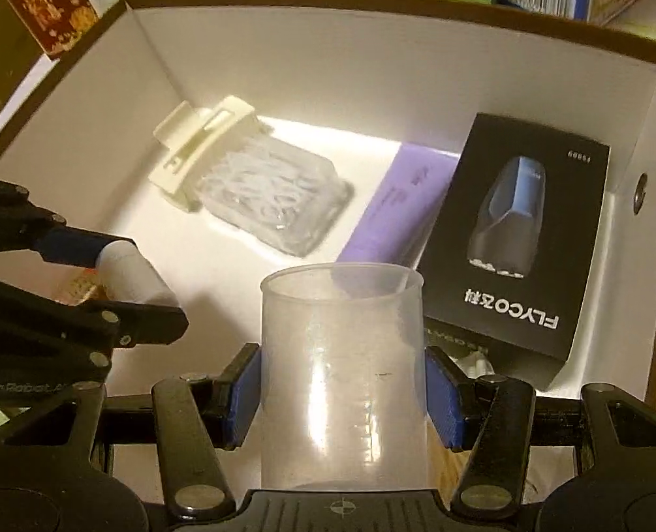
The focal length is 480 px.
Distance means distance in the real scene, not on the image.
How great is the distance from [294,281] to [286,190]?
165 millimetres

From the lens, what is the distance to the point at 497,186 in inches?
8.93

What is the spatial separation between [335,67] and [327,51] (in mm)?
12

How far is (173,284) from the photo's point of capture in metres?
0.294

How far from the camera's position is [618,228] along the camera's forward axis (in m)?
0.223

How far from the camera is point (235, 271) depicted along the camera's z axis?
28.9 cm

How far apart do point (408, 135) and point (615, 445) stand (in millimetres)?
257

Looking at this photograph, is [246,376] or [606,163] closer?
[246,376]

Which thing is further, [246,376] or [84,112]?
[84,112]

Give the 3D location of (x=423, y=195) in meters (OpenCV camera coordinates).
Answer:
(0.053, -0.039, 0.266)

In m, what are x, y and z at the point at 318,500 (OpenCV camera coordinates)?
(-0.001, 0.031, 0.059)

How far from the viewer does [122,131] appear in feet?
1.019

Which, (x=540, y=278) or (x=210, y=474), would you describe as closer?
(x=210, y=474)

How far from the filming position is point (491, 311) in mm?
201

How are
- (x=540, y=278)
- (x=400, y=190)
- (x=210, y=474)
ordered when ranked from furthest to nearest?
1. (x=400, y=190)
2. (x=540, y=278)
3. (x=210, y=474)

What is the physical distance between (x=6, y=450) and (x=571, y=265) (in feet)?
0.702

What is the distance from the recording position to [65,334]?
0.135 meters

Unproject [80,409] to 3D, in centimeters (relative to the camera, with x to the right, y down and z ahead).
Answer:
(-4.5, 2.7, 7.8)

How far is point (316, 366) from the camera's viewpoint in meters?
0.116

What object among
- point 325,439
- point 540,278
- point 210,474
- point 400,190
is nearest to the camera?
point 210,474

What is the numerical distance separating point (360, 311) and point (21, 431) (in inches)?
3.19

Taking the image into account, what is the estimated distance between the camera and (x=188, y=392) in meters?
0.091

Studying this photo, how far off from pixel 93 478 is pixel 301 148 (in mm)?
256
